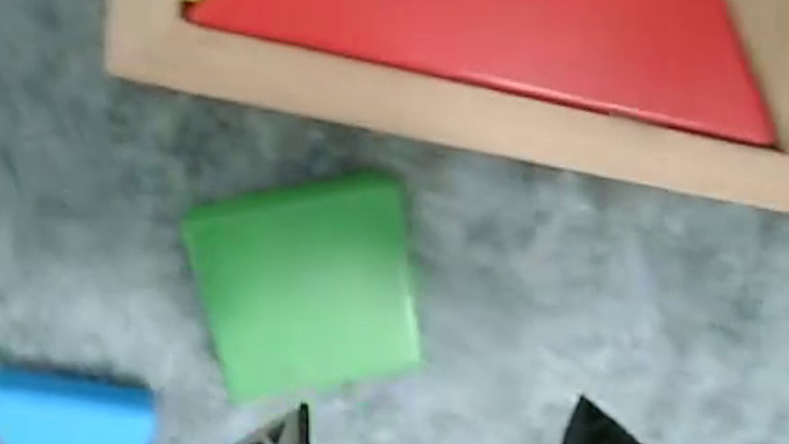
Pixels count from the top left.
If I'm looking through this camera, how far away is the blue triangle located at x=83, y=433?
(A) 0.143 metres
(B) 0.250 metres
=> (A)
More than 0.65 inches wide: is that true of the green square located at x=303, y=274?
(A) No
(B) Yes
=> (B)
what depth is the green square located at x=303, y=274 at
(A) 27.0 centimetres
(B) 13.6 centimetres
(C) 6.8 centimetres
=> (B)
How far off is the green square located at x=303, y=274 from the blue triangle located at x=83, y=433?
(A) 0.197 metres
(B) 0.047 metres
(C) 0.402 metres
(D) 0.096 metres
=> (B)
